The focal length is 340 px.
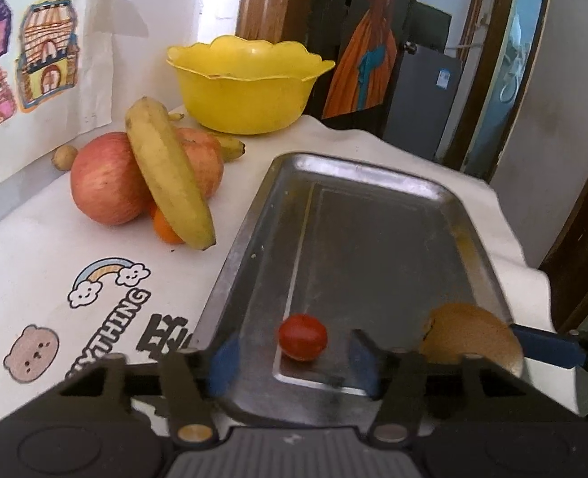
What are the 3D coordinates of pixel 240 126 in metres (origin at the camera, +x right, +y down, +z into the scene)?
(-0.065, -0.138, 0.386)

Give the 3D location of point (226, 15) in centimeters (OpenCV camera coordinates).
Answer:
(-10.8, -36.8, 44.7)

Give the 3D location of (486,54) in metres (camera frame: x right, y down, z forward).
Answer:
(1.278, -1.248, 1.700)

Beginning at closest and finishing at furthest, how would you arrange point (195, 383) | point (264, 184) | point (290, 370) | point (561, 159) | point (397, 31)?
point (195, 383), point (290, 370), point (264, 184), point (561, 159), point (397, 31)

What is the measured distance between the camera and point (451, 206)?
0.326 m

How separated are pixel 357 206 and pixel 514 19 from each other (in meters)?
2.307

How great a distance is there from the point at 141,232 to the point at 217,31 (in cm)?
41.3

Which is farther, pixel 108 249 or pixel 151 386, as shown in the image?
pixel 108 249

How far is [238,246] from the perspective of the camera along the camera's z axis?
8.61 inches

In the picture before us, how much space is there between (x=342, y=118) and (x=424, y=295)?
2.854 ft

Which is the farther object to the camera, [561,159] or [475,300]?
[561,159]

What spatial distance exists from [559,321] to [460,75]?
1465mm

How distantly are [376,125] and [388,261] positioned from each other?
1.242 metres

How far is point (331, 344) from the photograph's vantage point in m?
0.181

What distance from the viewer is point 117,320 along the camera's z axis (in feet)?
0.544

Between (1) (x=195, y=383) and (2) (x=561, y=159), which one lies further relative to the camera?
(2) (x=561, y=159)

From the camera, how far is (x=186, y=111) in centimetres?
44.8

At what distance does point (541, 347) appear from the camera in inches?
5.41

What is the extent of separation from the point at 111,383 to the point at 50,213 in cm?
22.8

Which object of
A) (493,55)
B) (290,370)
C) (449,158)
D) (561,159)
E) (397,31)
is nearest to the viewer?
(290,370)

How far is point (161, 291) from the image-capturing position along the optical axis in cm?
19.1

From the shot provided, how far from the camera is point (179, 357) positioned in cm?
9.0

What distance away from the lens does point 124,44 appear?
0.309m
